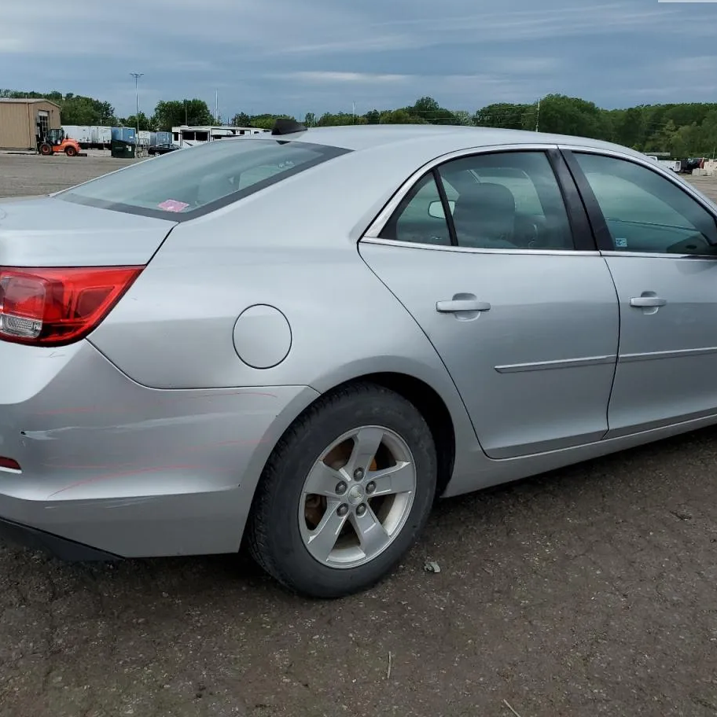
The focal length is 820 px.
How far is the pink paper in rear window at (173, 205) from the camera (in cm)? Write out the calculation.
Edge pixels: (158, 203), (188, 207)
Physical size ~ 9.9 cm
Apparent size = sqrt((188 - 158)**2 + (207 - 203)**2) = 30 px
Distance = focal length * physical size / apparent size = 820 * 9.9 / 30 = 270.6 cm
